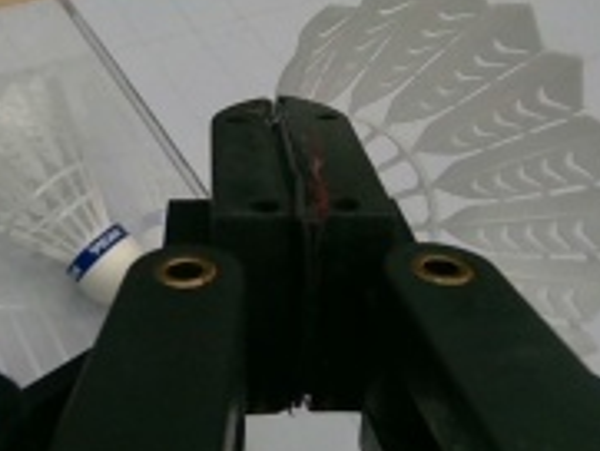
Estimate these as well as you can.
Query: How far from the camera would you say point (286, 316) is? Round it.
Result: 9 centimeters.
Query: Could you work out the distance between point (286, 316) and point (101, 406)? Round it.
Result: Looks like 3 centimeters.
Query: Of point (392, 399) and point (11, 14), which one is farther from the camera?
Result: The more distant is point (11, 14).
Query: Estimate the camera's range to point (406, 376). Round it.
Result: Approximately 8 centimeters.
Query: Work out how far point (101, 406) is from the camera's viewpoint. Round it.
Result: It's roughly 6 centimeters from the lens.
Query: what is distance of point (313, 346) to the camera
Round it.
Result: Roughly 9 centimeters from the viewpoint.
